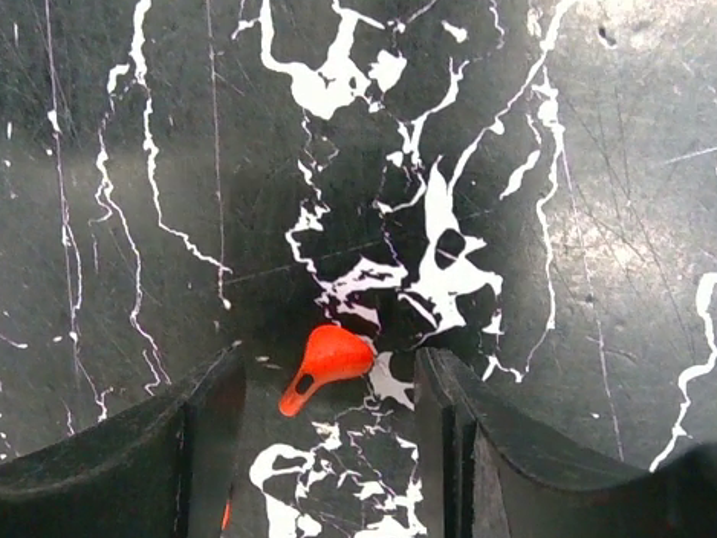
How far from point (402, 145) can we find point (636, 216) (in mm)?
53

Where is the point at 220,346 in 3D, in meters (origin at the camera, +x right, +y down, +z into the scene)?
(-0.037, 0.021, 0.160)

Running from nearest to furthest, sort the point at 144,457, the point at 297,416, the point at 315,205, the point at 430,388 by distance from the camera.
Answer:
the point at 144,457 → the point at 430,388 → the point at 315,205 → the point at 297,416

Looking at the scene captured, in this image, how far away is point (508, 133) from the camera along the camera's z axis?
127mm

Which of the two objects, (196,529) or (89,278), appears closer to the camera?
(196,529)

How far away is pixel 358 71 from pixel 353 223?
0.034 meters

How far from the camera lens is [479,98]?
0.411 feet

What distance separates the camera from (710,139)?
0.398 ft

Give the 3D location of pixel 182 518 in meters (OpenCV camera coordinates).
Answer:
(-0.027, 0.038, 0.090)

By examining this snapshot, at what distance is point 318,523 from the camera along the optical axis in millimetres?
180

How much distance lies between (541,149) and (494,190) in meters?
0.013

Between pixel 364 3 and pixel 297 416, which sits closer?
pixel 364 3

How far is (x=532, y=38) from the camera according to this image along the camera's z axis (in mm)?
120

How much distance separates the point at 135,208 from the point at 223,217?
2.3cm

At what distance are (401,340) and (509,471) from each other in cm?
8.2

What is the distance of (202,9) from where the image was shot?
127mm

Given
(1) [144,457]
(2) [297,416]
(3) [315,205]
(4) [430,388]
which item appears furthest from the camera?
(2) [297,416]

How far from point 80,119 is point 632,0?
0.396 ft

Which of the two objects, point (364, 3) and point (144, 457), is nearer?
point (144, 457)

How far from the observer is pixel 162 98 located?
136mm

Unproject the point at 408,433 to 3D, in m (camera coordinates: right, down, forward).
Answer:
(0.014, 0.045, 0.162)

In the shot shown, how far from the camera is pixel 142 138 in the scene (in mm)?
140

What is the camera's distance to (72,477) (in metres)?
0.067
